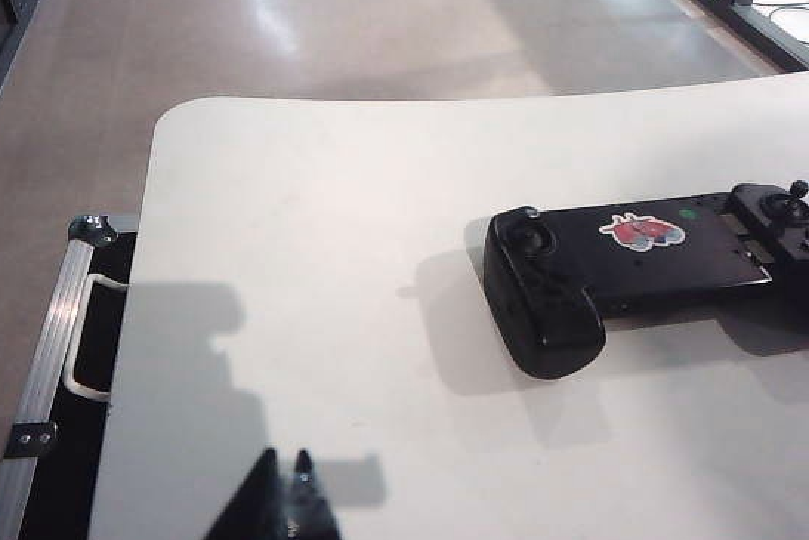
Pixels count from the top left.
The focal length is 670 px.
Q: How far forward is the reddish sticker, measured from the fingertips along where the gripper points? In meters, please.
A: 0.300
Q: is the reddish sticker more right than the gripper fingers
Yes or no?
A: Yes.
